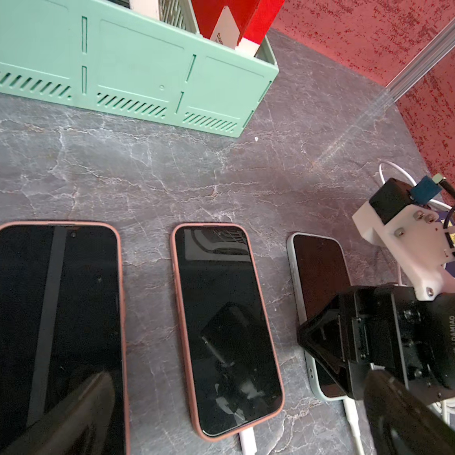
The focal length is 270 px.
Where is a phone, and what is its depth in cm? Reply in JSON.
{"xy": [234, 384], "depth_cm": 19.6}
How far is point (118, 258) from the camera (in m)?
0.19
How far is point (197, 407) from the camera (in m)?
0.18
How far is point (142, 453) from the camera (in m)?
0.16
